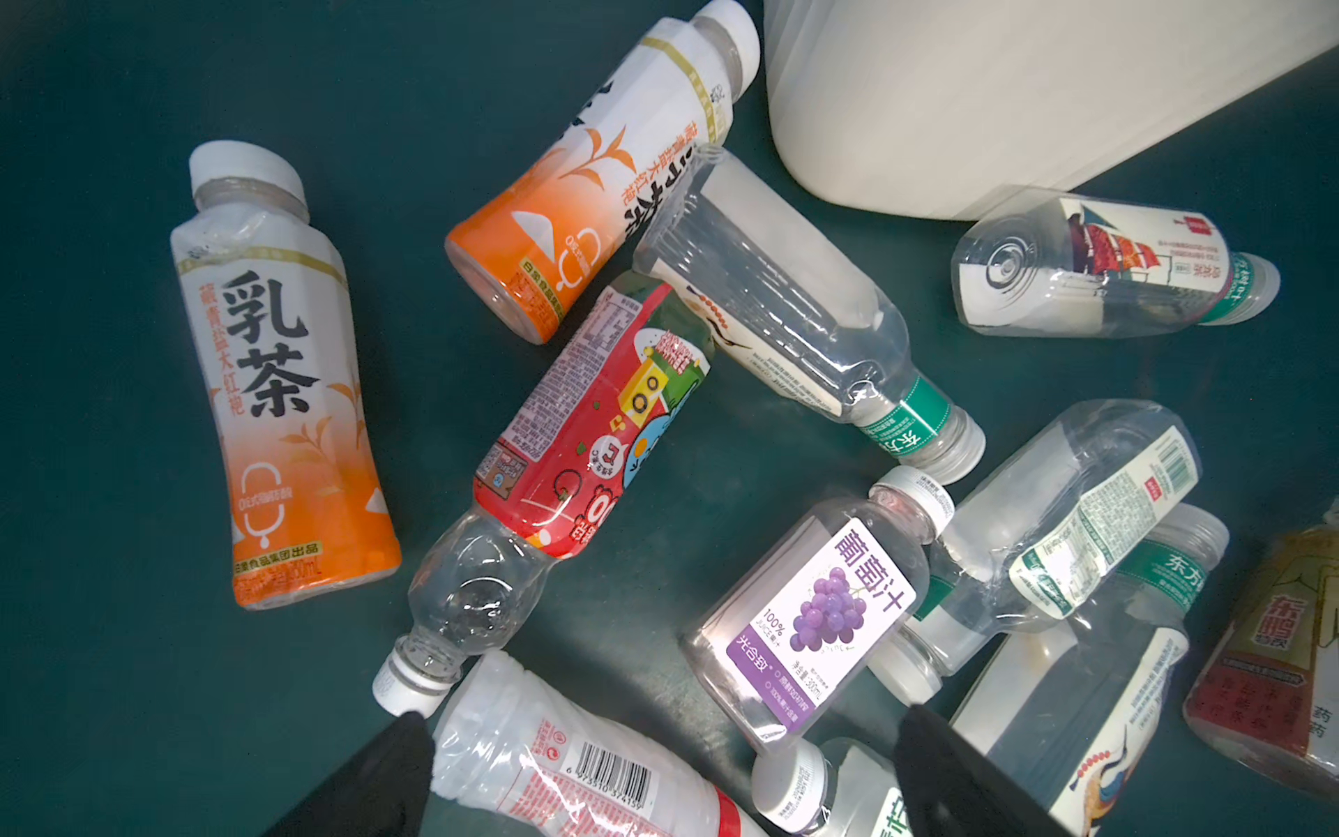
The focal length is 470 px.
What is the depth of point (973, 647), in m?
0.252
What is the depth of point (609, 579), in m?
0.257
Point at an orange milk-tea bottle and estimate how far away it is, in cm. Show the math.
Pixel: (258, 266)
Edges: (239, 142), (321, 592)
Span in the image = √((321 - 239)² + (592 - 142)²) = 457 px
Real span ≈ 18.4 cm
Depth = focal length × real span / span in the image = 470 × 18.4 / 457 = 18.9 cm
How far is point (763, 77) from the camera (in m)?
0.285
